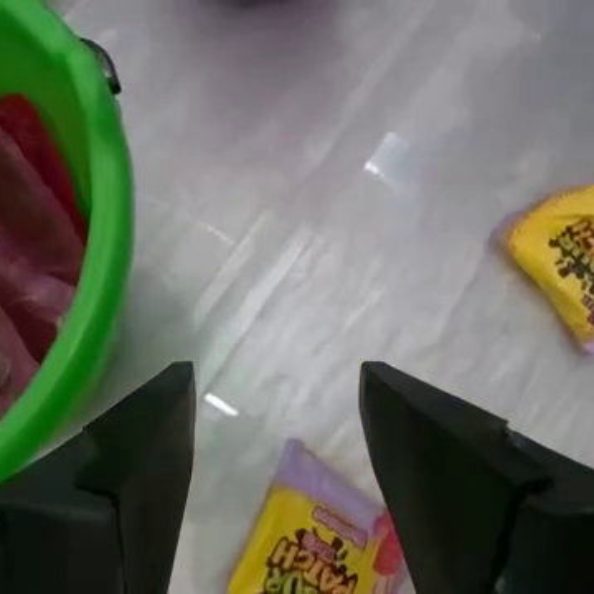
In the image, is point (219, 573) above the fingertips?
no

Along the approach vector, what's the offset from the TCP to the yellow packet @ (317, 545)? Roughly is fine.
0.07 meters

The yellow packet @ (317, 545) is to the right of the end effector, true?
yes

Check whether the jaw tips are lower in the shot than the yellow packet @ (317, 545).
no

